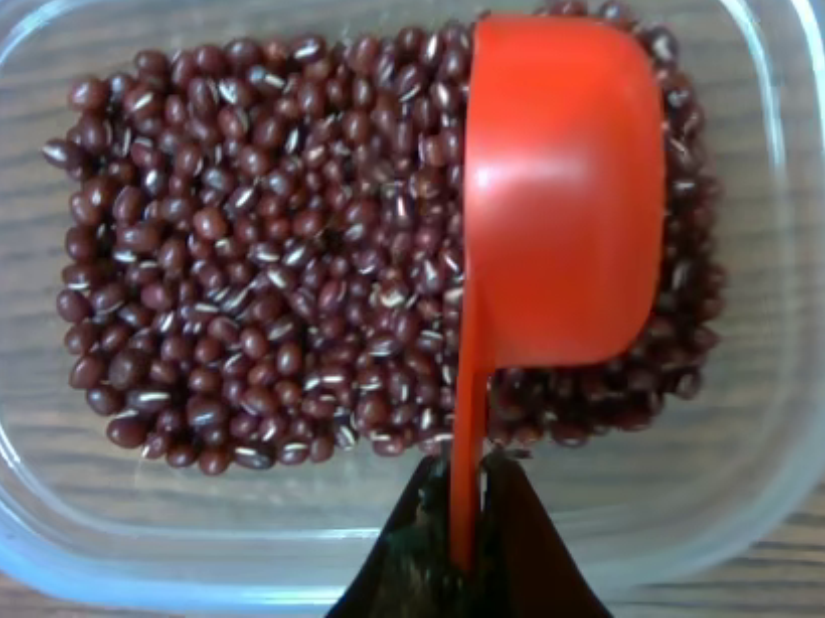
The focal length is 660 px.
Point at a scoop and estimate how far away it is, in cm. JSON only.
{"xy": [564, 153], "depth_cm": 9.1}
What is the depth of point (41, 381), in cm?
18.5
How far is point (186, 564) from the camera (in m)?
0.180
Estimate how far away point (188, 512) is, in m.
0.181
